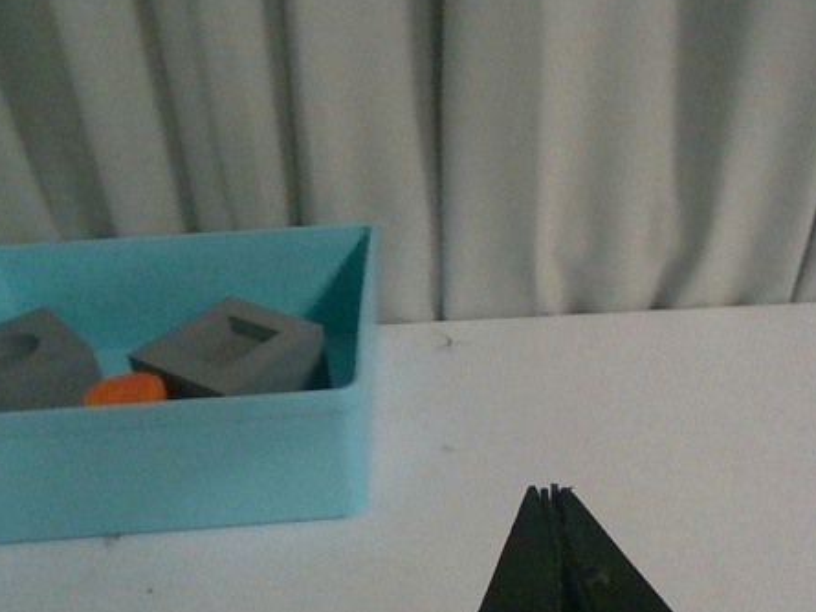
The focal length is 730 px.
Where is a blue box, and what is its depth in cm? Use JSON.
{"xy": [54, 473], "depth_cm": 40.6}
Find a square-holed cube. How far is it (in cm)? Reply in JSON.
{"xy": [242, 349], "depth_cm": 48.5}
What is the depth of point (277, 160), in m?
0.561
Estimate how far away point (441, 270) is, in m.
0.632
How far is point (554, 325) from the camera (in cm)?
64.2
